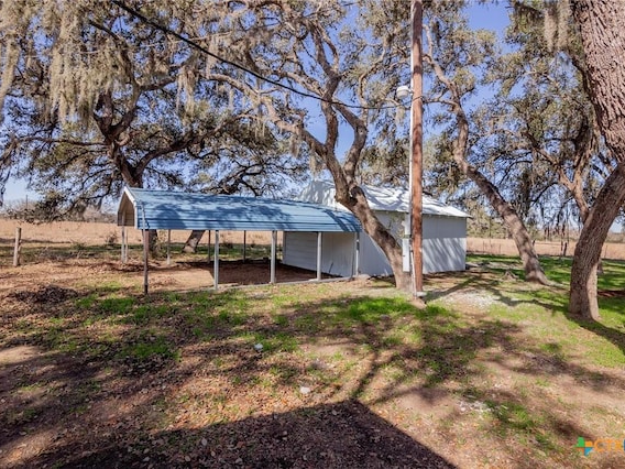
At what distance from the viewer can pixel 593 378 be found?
4381 mm

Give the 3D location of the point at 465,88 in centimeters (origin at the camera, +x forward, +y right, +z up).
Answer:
(1219, 524, 497)

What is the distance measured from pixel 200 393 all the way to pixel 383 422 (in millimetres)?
1914

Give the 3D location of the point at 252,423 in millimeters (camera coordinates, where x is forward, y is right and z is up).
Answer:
(3289, -547, -1726)

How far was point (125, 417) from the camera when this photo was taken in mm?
3345

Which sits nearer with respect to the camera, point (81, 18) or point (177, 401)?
point (177, 401)

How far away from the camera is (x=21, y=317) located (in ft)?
21.2

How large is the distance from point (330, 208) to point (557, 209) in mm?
12377

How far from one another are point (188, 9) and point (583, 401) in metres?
10.6

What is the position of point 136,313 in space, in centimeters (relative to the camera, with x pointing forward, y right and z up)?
(692, -336, -151)

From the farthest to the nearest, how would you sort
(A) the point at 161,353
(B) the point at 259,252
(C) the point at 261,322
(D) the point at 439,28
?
1. (B) the point at 259,252
2. (D) the point at 439,28
3. (C) the point at 261,322
4. (A) the point at 161,353

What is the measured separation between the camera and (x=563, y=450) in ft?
9.69

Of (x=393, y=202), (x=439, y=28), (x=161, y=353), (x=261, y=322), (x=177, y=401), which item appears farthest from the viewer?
(x=393, y=202)

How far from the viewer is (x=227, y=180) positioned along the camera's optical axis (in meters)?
18.4

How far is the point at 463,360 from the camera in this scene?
16.1 feet

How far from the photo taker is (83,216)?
54.7 feet

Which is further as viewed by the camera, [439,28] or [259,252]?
[259,252]

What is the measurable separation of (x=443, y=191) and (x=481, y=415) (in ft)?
47.9

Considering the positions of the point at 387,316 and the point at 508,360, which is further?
the point at 387,316

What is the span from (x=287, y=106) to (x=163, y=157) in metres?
8.75

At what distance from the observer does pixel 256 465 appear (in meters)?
2.71

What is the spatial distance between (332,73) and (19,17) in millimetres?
6756

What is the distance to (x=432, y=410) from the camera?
11.8ft
